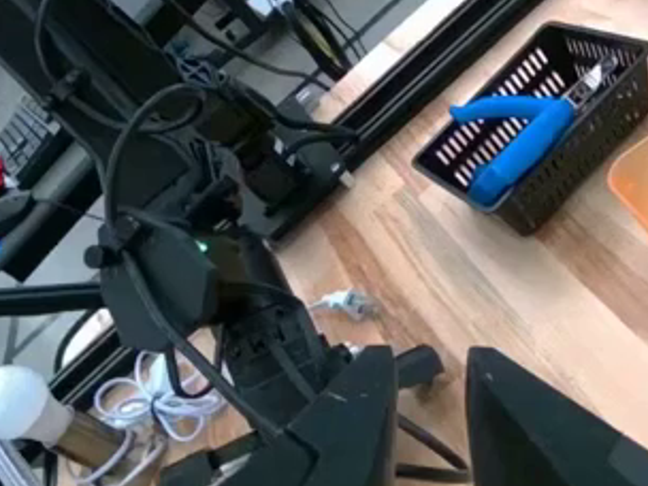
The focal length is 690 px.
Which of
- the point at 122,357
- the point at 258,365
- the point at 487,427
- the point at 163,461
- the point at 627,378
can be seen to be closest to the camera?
the point at 487,427

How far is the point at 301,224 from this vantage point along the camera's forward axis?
686 mm

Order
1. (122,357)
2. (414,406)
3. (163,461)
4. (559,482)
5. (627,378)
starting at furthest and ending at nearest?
(122,357), (163,461), (414,406), (627,378), (559,482)

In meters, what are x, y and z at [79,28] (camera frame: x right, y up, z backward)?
(-0.150, 0.132, -0.438)

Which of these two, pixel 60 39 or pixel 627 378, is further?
pixel 60 39

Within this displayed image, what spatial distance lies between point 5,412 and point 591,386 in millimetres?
432

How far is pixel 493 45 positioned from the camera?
2.174 ft

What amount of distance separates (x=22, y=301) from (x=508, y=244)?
45.4 centimetres

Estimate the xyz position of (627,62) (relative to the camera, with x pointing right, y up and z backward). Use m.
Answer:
(0.206, 0.122, -0.457)

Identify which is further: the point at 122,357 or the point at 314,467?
the point at 122,357

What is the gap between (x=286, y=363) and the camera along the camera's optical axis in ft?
1.31

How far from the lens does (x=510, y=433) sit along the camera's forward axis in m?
0.08

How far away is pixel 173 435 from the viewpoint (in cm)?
58.9

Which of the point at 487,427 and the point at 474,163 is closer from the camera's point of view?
the point at 487,427

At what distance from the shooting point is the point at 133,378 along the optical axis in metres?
0.67

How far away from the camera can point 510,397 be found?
8.3 centimetres

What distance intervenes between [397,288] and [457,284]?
2.19 inches

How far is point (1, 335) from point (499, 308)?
3301 mm

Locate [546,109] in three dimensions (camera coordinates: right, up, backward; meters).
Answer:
(0.150, 0.089, -0.456)

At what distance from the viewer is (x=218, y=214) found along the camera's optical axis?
1.394 feet

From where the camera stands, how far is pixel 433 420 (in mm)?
437

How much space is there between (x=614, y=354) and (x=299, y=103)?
1.756 ft
